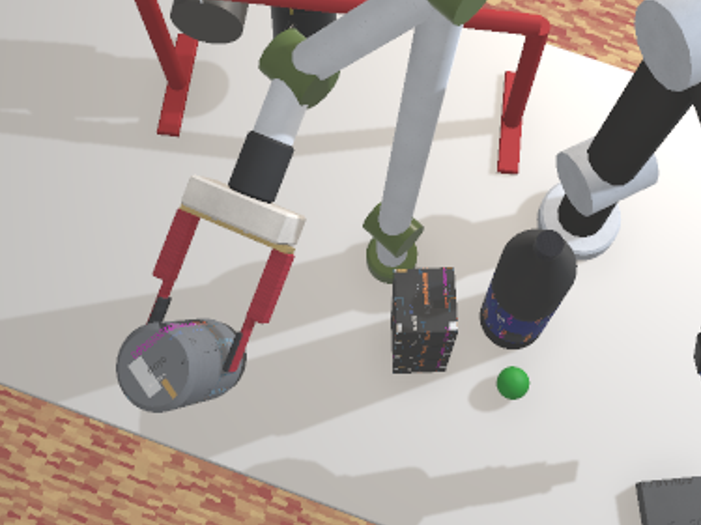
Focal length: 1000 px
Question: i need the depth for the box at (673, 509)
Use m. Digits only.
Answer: 1.23

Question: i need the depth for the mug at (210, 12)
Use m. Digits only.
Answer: 1.25

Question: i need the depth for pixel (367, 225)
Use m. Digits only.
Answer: 1.23

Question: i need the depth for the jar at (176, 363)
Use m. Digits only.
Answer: 0.91

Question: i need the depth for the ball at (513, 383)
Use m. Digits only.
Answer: 1.27

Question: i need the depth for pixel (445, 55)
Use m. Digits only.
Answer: 0.86

